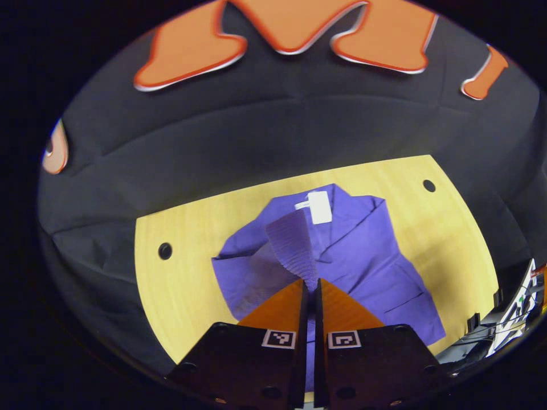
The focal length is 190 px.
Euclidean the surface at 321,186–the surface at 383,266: 30.2 cm.
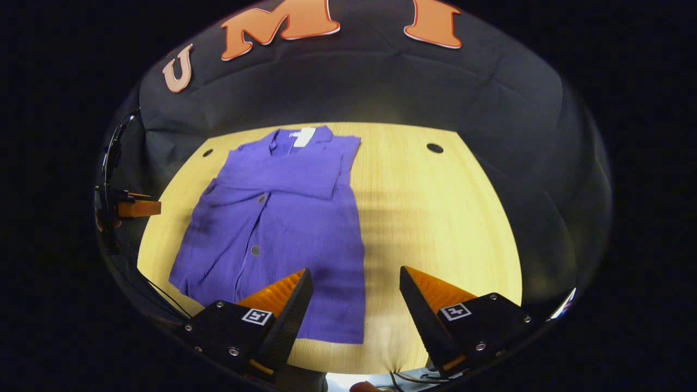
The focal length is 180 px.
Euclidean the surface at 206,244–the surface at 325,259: 25.8 cm.
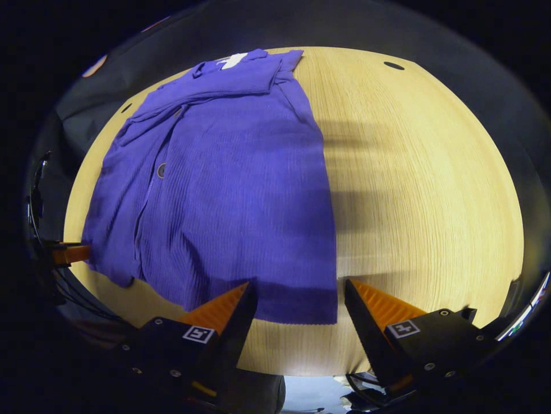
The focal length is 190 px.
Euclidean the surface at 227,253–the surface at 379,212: 13.8 cm.
